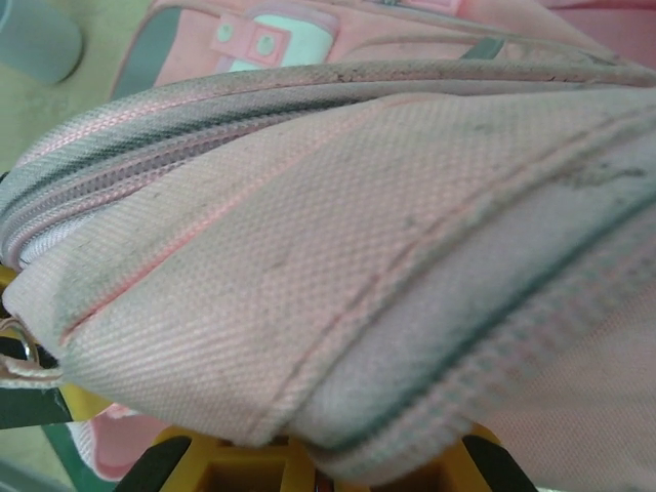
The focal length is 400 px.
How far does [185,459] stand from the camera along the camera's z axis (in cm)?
5.7

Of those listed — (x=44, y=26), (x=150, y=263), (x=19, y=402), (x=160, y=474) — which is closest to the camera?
(x=160, y=474)

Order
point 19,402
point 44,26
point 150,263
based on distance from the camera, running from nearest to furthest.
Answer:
point 150,263, point 19,402, point 44,26

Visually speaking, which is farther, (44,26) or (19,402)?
(44,26)

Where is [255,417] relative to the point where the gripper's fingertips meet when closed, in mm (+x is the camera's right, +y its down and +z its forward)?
(-11, -9, -36)

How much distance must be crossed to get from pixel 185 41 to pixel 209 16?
26 mm

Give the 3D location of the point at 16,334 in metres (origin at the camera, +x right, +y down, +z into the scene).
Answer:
(-0.082, 0.024, 0.106)

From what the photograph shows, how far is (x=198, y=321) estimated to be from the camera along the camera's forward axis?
0.065 metres

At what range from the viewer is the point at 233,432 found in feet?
0.198

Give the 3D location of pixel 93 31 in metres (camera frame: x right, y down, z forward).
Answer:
(-0.244, -0.224, 0.422)

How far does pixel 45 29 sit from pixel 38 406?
1.325 feet

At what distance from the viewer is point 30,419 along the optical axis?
0.131 m

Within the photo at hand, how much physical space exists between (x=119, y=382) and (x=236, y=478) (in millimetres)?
26

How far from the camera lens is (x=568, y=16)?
0.835ft

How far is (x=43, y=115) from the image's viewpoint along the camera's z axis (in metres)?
0.433

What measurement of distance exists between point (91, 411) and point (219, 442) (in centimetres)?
9.8

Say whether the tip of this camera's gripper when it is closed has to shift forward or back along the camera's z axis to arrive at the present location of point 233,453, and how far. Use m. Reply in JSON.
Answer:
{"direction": "back", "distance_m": 0.035}

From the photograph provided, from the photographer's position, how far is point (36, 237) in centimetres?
11.2

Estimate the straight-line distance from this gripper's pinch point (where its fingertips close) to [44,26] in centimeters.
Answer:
46.2

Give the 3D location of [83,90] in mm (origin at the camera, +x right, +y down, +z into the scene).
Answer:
(-251, -159, 415)

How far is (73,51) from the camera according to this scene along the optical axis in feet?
1.346

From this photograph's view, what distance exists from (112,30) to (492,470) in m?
0.500

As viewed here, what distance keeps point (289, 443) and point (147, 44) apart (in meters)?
0.340

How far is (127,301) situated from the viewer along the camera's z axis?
71 millimetres

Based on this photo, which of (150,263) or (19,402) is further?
(19,402)

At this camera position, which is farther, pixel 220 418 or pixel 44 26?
pixel 44 26
